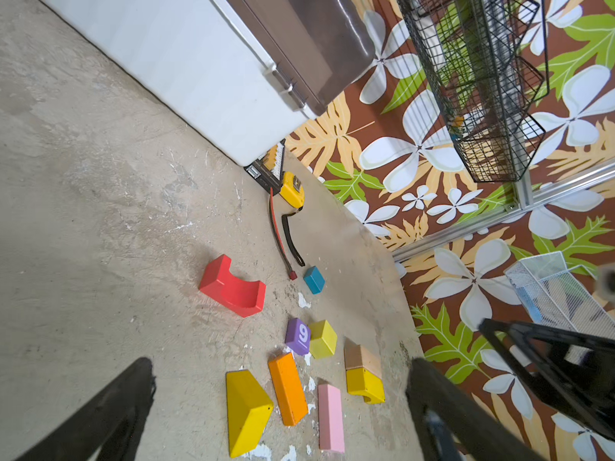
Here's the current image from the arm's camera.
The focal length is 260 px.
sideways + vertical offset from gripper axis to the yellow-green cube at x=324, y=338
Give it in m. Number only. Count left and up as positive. -0.06, -0.17
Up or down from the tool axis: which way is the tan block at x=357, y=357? down
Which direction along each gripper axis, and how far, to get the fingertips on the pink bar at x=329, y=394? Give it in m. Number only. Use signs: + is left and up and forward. -0.06, -0.22, 0.13
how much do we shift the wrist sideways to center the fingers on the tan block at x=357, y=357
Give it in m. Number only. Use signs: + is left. -0.12
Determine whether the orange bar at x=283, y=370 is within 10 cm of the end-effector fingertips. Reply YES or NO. NO
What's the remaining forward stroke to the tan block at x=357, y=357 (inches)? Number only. 8
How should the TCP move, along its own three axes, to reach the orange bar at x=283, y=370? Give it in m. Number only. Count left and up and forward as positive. -0.01, -0.16, 0.12
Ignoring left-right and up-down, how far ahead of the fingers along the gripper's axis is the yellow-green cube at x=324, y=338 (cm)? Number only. 17
